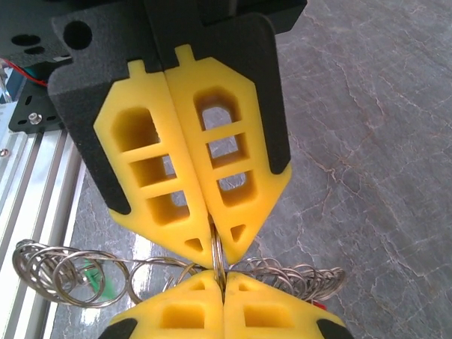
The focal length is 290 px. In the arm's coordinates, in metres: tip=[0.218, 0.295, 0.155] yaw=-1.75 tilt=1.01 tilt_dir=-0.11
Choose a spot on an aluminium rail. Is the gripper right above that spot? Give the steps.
Aluminium rail: at (25, 194)
Spot straight below the gripper: (246, 326)
Error right in the picture ≈ -0.221 m
Error up in the picture ≈ 0.121 m
Picture right, in the arm's axes = (cos(yaw), sin(yaw)) = (cos(-1.75), sin(-1.75)) = (-0.178, -0.984)
Picture up, in the arm's axes = (-sin(yaw), cos(yaw)) = (0.984, -0.178)
Move = error right * picture right + error up * picture up = -0.221 * (-0.178, -0.984) + 0.121 * (0.984, -0.178) = (0.158, 0.196) m
Target = tip + move = (0.218, 0.295) + (0.158, 0.196) = (0.376, 0.491) m
Length of the move = sqrt(0.158^2 + 0.196^2) = 0.252 m
Lined up (within 0.02 m)? 0.252 >= 0.02, so no
